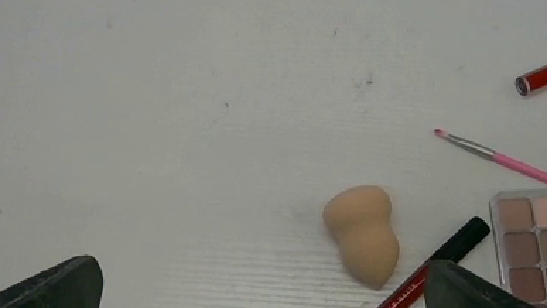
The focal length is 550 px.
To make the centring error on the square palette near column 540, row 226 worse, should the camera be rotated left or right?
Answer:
left
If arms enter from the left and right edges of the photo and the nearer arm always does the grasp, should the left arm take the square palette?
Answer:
no
